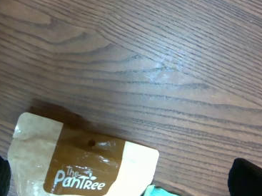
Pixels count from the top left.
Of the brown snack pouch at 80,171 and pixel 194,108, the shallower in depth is the brown snack pouch at 80,171.
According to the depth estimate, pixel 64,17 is 0.235 metres from the camera.
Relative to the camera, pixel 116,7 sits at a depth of 0.240 metres.
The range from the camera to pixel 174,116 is 0.267 metres.
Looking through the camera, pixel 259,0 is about 0.258 metres away.
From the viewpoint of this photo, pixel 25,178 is 0.218 metres away.
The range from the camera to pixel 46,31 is 0.235 metres.
